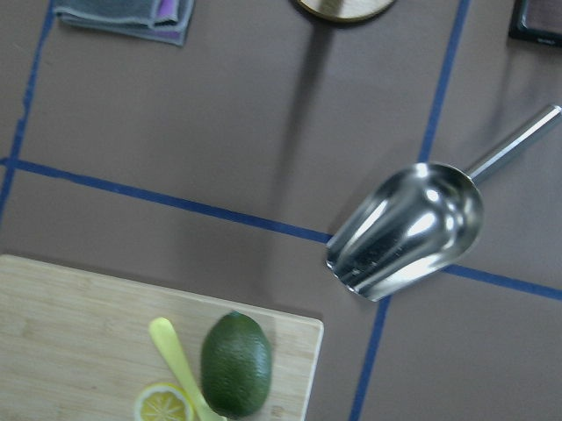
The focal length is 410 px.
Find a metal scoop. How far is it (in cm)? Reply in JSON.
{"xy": [408, 227], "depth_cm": 37.8}
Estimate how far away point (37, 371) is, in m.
0.40
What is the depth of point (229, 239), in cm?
40.9
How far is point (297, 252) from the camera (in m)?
0.41
